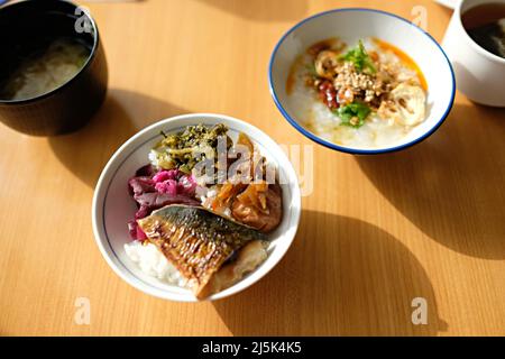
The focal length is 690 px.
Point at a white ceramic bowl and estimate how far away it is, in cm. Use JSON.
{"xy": [124, 205], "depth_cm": 43.2}
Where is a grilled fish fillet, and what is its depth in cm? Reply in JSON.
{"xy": [196, 240], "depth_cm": 39.8}
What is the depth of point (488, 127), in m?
0.50
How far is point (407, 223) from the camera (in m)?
0.46
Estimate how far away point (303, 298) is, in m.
0.44
